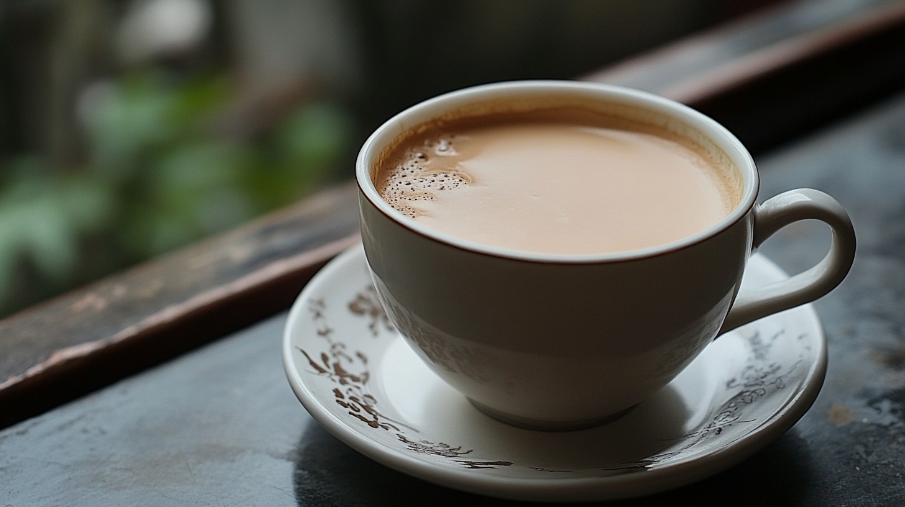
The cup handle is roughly 2 centimeters across.
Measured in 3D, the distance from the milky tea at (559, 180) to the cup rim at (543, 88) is 4 centimeters.
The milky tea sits 33 centimeters from the camera.
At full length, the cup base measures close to 4 centimeters.
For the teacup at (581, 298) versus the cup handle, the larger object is the teacup.
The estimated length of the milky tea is 9 centimeters.
